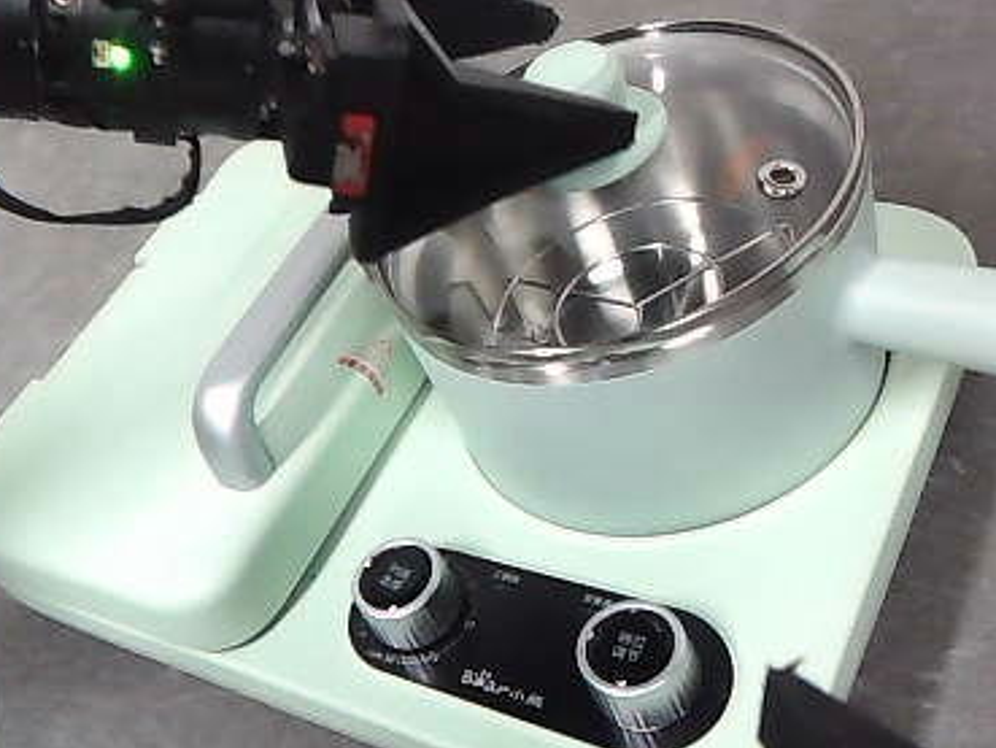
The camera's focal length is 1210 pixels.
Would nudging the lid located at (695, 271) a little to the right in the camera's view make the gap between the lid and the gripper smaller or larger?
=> Larger.
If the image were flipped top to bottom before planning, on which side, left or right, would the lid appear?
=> Right.
